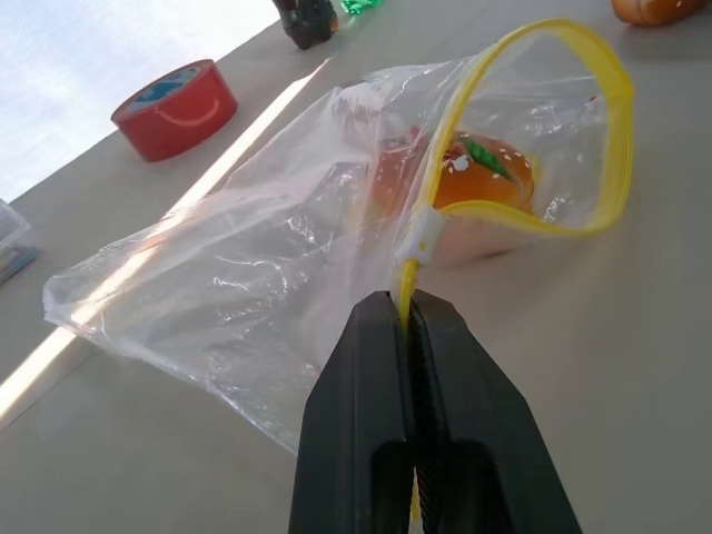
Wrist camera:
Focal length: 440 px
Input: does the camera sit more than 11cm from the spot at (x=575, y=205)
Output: yes
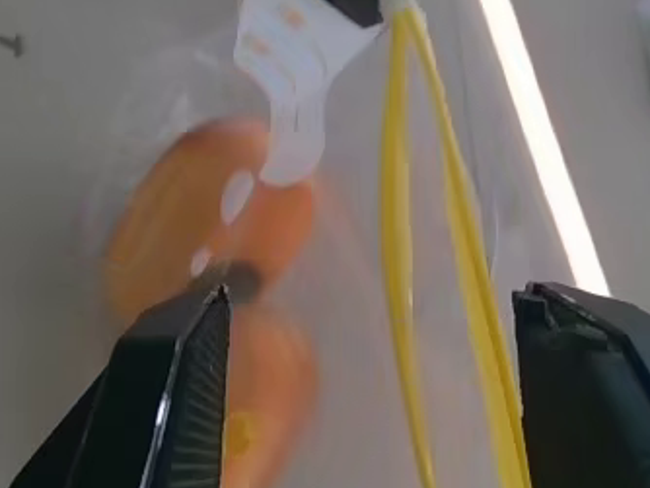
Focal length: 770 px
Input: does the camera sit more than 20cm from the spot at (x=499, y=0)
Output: yes
